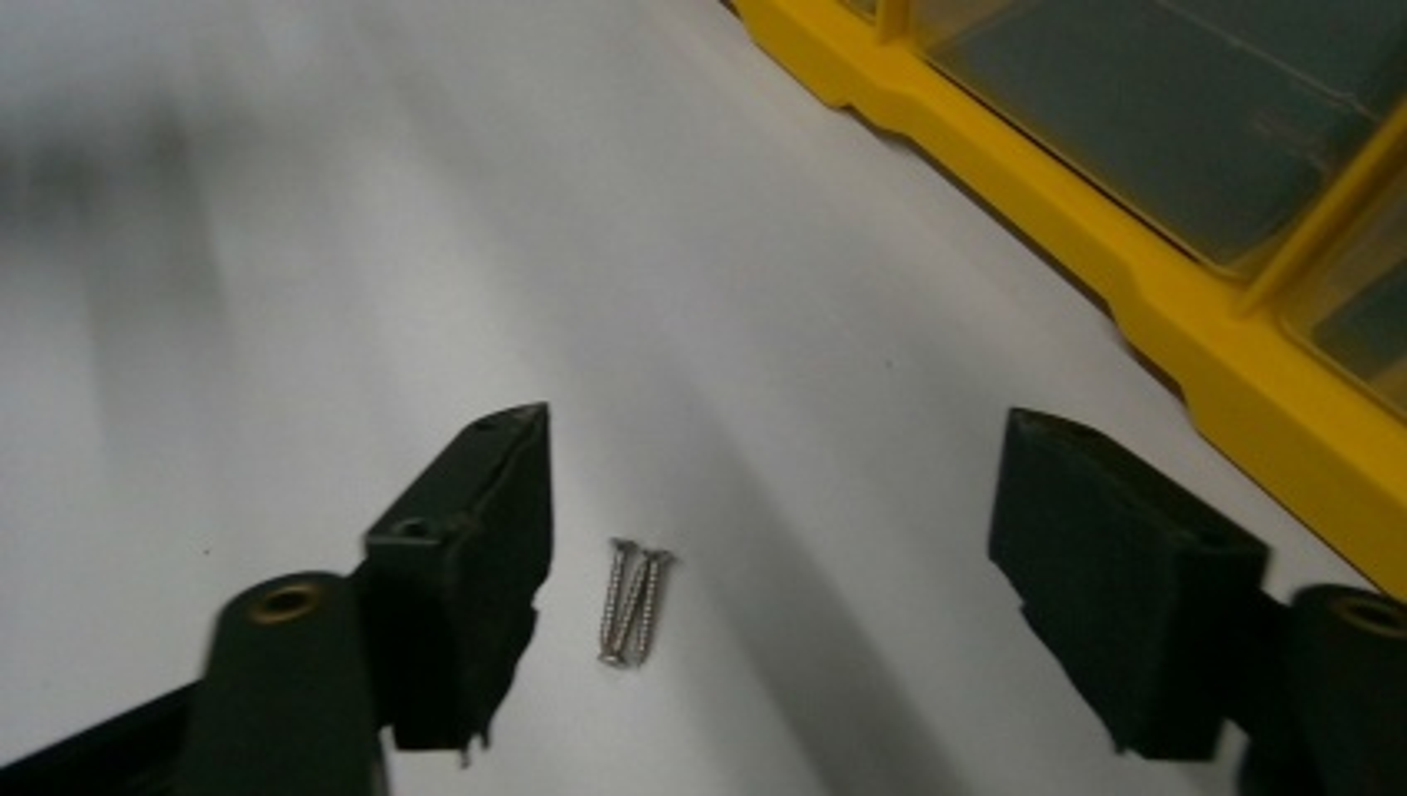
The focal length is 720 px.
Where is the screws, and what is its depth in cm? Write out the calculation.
Pixel: (635, 601)
Opposite edges: (622, 664), (646, 547)
Size in the image = √((646 - 622)² + (664 - 547)²) = 119 px
True size ≈ 2.6 cm
Depth = focal length · true size / size in the image = 720 · 2.6 / 119 = 15.7 cm
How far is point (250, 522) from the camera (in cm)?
19.0
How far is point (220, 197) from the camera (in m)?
0.26
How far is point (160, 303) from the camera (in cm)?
23.7
